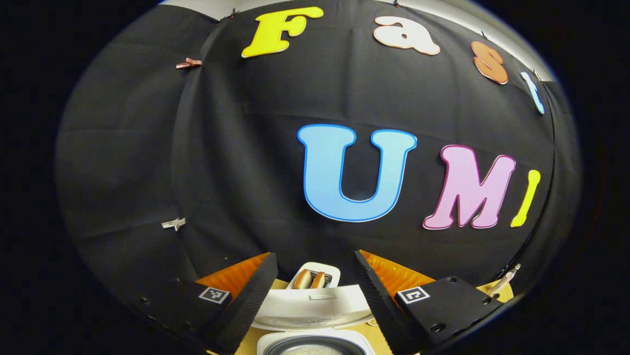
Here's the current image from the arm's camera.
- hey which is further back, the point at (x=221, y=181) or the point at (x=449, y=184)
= point at (x=221, y=181)
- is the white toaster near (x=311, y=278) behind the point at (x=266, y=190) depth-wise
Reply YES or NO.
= NO
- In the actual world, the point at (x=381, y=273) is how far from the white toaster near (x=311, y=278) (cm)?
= 39.9
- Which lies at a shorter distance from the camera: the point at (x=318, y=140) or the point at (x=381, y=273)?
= point at (x=381, y=273)
